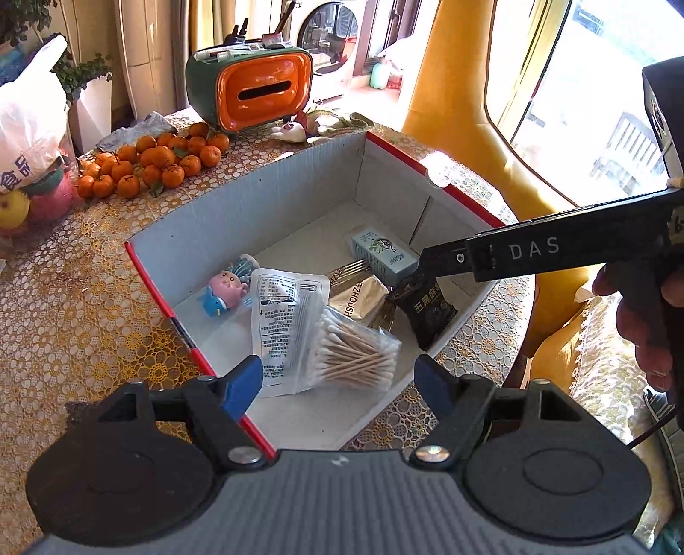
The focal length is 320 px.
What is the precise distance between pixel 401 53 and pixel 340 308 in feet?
8.478

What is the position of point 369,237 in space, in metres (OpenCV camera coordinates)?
(0.032, -0.050, 0.337)

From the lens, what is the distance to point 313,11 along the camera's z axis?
118.6 cm

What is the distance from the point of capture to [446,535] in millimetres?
37

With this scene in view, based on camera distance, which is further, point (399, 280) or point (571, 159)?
point (571, 159)

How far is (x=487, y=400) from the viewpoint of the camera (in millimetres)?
80

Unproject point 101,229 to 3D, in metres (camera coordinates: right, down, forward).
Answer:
(-0.323, -0.075, 0.344)

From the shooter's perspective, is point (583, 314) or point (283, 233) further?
point (583, 314)

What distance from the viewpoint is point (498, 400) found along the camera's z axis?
82 mm

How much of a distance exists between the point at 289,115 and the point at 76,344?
1.613 feet

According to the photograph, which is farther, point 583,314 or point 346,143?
point 583,314

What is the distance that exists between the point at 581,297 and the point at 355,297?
0.675 metres

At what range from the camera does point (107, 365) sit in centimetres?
25.0

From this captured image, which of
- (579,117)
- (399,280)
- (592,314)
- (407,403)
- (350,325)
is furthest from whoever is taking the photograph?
(579,117)

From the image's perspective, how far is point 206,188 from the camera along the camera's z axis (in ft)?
1.338

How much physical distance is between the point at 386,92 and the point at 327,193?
2236 mm

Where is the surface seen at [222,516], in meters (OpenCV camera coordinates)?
(-0.020, 0.039, 0.041)

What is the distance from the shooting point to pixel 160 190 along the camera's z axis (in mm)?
388

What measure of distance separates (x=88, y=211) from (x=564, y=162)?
2.398 metres

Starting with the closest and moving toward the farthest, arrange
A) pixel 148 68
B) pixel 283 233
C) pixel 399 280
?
1. pixel 399 280
2. pixel 283 233
3. pixel 148 68

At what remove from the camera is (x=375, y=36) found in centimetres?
182.2

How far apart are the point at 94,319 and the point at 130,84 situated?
59.40 inches

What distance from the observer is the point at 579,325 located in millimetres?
578
